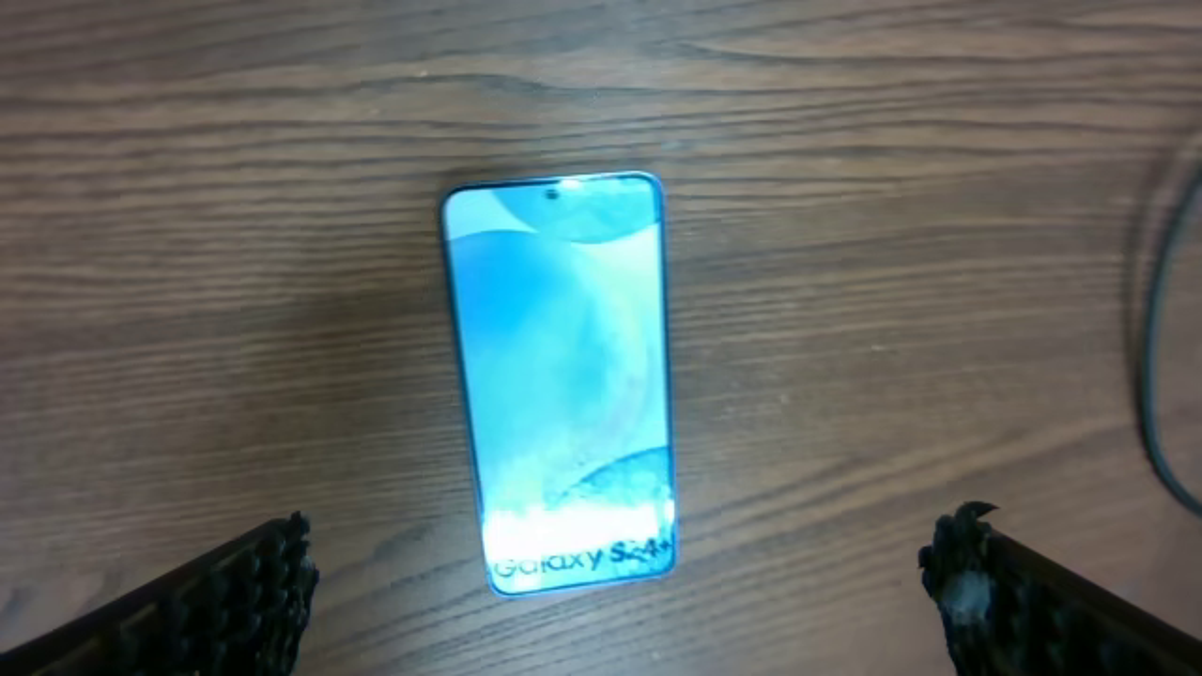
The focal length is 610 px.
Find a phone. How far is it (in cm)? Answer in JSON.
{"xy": [553, 237], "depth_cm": 20.6}
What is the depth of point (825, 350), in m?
0.24
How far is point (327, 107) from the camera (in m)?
0.20
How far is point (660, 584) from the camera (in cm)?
25.8
